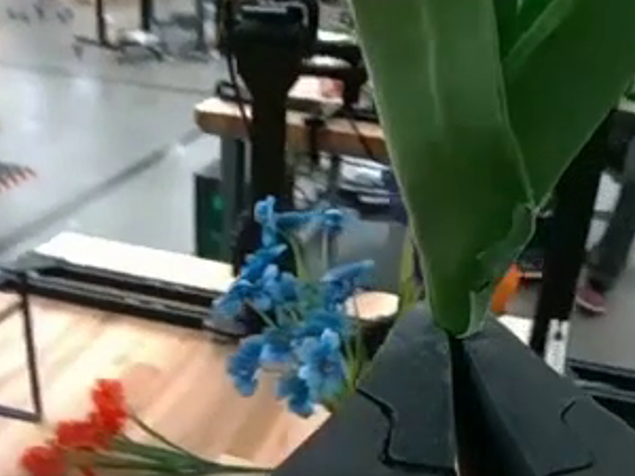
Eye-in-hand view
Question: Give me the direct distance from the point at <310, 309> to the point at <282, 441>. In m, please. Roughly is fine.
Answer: Roughly 0.32 m.

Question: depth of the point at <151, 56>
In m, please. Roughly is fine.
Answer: 5.71 m.

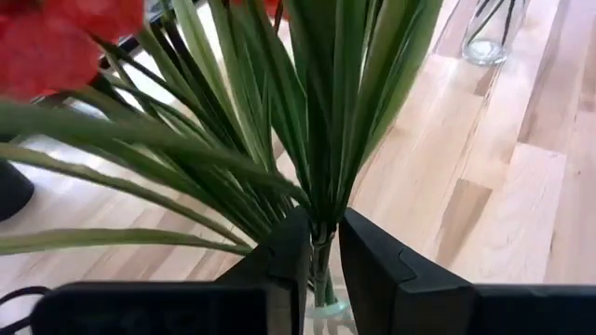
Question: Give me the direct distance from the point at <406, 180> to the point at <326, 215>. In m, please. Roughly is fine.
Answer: Roughly 0.22 m.

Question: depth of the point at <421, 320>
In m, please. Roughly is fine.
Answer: 0.05 m.

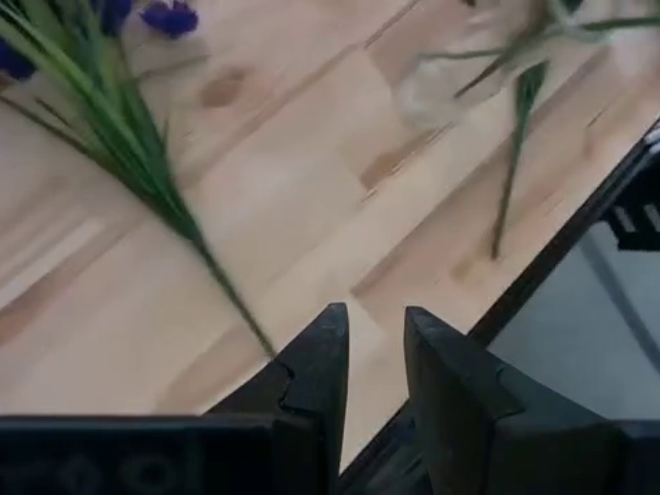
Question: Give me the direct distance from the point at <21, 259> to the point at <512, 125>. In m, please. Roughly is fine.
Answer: Roughly 0.36 m.

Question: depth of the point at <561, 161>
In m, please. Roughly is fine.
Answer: 0.38 m.

